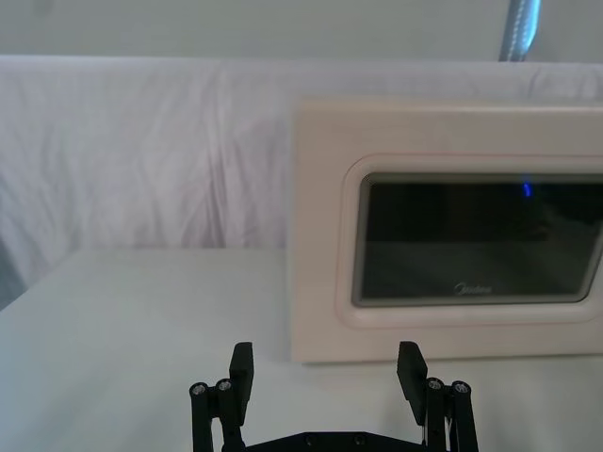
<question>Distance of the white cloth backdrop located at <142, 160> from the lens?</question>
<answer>633 mm.</answer>
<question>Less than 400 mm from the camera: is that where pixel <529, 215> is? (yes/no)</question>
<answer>Yes.</answer>
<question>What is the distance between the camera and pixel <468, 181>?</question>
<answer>299 mm.</answer>
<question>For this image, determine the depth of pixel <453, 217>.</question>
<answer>312 mm.</answer>
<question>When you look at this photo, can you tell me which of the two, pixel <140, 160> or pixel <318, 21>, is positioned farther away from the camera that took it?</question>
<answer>Pixel <318, 21>.</answer>
